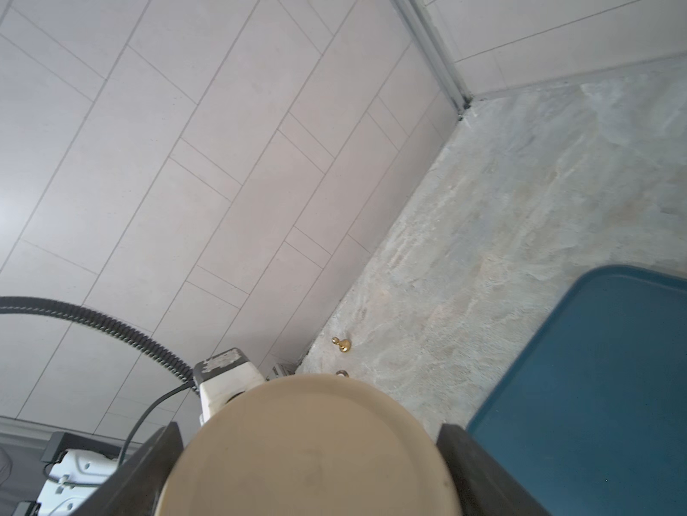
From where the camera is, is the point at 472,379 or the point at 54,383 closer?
the point at 472,379

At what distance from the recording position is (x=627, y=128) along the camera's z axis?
43.9 cm

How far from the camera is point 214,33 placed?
481 mm

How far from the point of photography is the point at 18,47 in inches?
14.45

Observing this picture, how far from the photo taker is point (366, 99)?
0.643 m

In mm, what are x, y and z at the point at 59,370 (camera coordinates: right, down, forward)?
(-539, 197, 474)

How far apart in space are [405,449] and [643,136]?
1.730 feet

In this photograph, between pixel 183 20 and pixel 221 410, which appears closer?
pixel 221 410

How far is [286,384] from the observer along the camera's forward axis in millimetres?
88

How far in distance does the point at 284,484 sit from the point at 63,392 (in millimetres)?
700

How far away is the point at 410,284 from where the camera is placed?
0.554 m

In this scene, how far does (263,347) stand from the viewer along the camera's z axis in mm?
678

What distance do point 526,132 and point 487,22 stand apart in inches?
7.27

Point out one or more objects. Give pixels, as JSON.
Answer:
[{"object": "beige lid", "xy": [310, 446]}]

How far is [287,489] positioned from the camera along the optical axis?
0.069m

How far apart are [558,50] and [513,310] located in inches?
15.18

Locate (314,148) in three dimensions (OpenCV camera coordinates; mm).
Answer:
(-65, -212, 615)

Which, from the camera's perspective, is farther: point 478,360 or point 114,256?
point 114,256
